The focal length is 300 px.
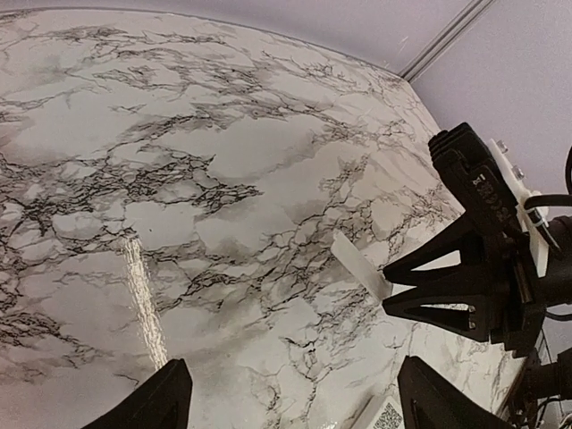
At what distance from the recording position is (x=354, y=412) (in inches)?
8.73

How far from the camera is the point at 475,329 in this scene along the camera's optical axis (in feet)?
0.516

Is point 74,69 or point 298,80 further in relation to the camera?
point 298,80

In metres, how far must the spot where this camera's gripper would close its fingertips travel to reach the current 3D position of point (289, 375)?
0.137

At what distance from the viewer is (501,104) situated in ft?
1.822

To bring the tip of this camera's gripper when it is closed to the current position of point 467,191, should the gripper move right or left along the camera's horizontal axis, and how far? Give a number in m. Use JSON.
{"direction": "right", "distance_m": 0.077}

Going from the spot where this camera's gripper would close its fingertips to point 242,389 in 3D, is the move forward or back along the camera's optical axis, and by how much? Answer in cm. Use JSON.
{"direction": "forward", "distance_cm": 9.8}

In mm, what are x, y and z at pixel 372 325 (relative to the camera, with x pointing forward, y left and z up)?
(275, -78, -102)

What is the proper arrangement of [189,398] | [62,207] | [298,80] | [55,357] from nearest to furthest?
1. [189,398]
2. [55,357]
3. [62,207]
4. [298,80]

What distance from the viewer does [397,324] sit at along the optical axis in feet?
0.959

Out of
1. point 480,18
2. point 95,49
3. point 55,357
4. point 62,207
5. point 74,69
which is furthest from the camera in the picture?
point 480,18

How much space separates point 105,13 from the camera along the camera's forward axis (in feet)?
0.948

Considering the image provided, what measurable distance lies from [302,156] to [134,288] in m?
0.226

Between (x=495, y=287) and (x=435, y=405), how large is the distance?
0.333 ft

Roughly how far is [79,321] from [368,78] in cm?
61.8

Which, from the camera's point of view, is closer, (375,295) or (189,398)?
(189,398)

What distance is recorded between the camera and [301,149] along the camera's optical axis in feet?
1.117

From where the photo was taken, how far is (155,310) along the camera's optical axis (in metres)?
0.188

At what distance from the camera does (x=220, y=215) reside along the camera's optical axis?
0.249m

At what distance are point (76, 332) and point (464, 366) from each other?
0.417 meters

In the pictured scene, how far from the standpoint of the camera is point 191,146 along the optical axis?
266 millimetres

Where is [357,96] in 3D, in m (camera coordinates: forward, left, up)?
(0.486, -0.114, 0.217)

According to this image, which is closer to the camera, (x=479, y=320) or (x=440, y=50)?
(x=479, y=320)

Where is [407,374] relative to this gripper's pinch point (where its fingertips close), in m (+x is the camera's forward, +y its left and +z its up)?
(-0.007, -0.037, 0.002)

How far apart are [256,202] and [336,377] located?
171 mm

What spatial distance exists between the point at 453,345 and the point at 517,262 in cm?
24.4

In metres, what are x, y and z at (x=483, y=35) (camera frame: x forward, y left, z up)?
(0.549, -0.480, 0.463)
